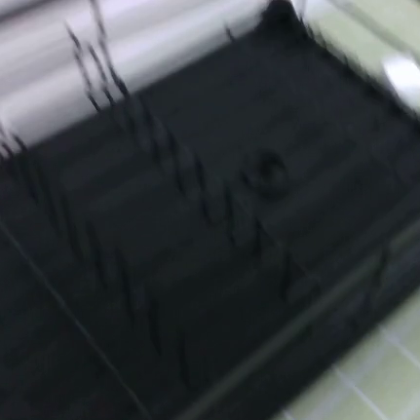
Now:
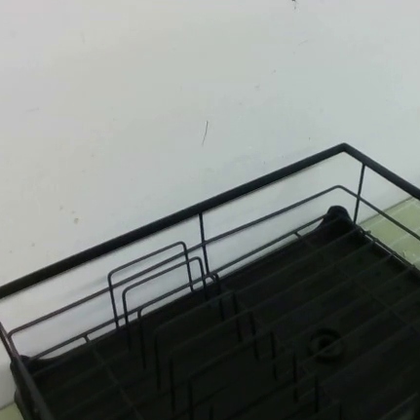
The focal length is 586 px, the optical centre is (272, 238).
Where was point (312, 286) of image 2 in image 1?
[248, 102]
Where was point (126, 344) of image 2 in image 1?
[10, 177]
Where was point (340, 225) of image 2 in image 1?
[283, 25]
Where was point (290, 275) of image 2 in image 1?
[221, 88]
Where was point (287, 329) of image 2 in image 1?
[219, 157]
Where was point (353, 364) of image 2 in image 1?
[300, 198]
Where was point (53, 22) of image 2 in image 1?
out of view
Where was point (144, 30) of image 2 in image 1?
out of view
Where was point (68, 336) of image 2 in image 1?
out of view
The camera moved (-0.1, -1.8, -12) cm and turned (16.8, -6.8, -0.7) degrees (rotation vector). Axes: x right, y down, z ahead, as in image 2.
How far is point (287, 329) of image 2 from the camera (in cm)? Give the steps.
Same point in image 1: (219, 157)
Lens distortion: small
Corrected for the turn = (219, 157) rotated by (-16.8, 6.8, 0.7) degrees = (289, 330)
Disparity in x = 289 - 287 = 2 px, too small to triangulate
Depth by eye ≈ 62.5 cm
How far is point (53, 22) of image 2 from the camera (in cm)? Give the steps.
Same point in image 1: out of view, so can't triangulate
Depth by eye ≈ 45.1 cm
